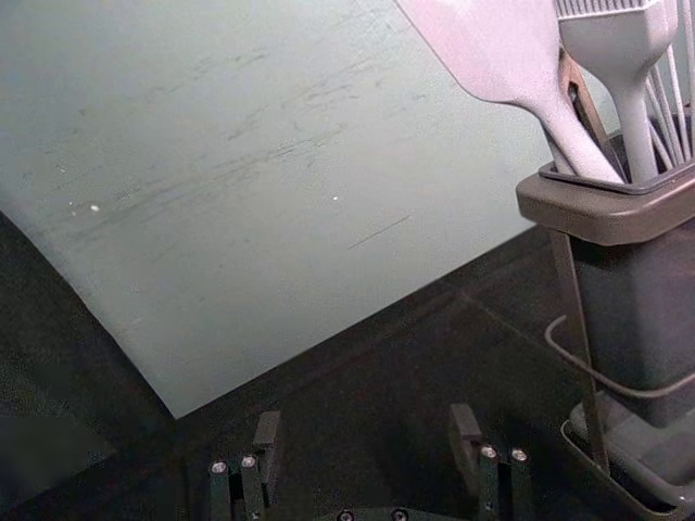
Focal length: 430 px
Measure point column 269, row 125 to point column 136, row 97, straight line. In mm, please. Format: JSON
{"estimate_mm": 179}
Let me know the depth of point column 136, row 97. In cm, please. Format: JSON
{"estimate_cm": 56.1}
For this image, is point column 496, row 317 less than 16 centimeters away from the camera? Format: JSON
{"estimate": false}
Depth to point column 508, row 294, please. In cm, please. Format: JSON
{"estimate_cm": 38.1}
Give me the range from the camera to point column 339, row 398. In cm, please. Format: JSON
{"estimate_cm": 34.1}
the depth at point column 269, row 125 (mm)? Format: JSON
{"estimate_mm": 627}
